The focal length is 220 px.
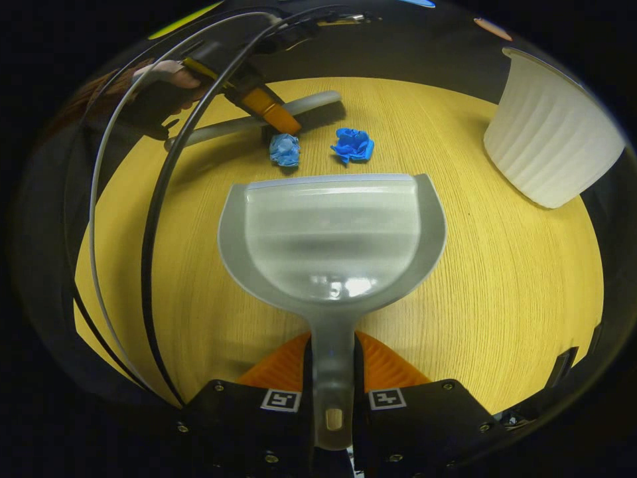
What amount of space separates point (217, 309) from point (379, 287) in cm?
13.9

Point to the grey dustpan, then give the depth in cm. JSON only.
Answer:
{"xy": [332, 232], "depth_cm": 17.4}

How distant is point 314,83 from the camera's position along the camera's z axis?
30.9 cm

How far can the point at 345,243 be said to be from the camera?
0.170m

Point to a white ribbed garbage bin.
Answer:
(545,136)

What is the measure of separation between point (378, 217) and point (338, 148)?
94 mm

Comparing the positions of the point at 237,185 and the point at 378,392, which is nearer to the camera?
the point at 378,392

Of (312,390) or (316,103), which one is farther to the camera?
(316,103)

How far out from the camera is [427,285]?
151 mm

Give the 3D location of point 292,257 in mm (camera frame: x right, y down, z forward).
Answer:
(-21, 18, 172)

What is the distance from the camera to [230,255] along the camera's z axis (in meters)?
0.160

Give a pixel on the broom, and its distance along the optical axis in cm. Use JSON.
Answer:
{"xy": [237, 126], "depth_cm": 19.0}

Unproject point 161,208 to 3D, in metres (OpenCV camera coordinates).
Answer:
(-0.204, -0.046, 0.217)

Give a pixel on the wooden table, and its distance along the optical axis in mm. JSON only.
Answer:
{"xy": [502, 279], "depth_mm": 140}

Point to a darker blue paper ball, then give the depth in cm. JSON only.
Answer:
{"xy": [353, 145], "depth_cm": 19.8}

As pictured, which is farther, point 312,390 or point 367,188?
point 367,188

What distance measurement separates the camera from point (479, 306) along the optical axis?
5.33 inches

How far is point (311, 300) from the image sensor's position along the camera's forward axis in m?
0.156

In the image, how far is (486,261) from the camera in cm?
15.0

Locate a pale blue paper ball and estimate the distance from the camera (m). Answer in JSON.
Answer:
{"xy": [284, 149], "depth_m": 0.198}

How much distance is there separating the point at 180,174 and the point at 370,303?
0.295m

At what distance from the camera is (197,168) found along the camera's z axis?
0.236m

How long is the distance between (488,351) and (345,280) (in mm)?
155
